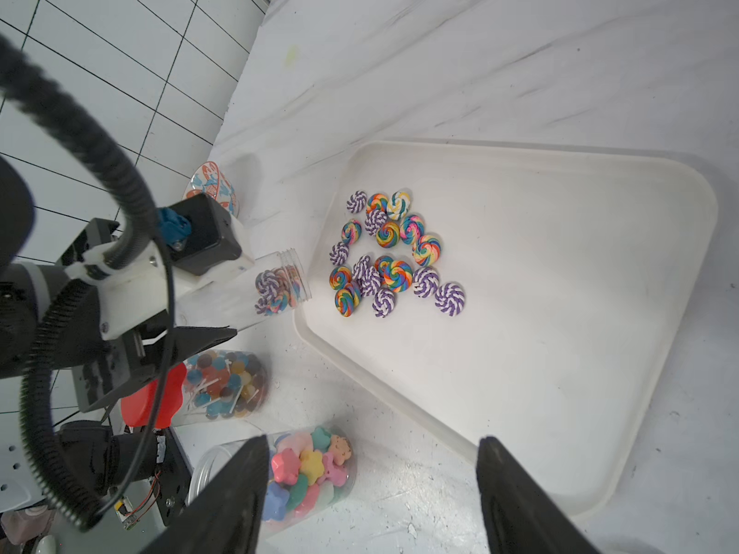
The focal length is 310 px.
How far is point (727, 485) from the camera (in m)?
0.160
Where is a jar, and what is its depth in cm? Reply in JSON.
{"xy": [225, 382], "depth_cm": 33.8}
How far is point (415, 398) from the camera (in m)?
0.266
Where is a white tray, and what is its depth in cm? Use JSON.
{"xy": [576, 237], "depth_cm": 22.1}
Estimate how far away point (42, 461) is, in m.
0.121
